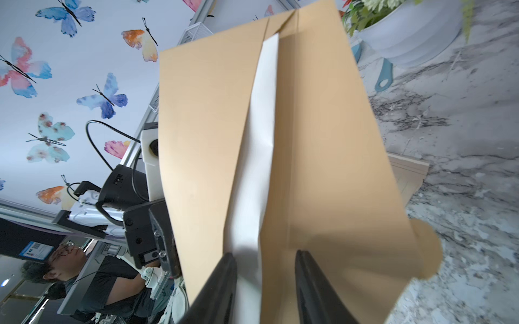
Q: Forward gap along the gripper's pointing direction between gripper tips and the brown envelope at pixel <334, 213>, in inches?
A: 0.2 inches or so.
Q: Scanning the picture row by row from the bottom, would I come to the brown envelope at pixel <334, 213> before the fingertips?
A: No.
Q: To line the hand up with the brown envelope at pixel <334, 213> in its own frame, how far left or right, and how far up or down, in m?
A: It's 0.035 metres right and 0.028 metres up.
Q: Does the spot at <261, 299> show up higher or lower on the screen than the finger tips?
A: In the photo, the spot at <261, 299> appears lower than the finger tips.
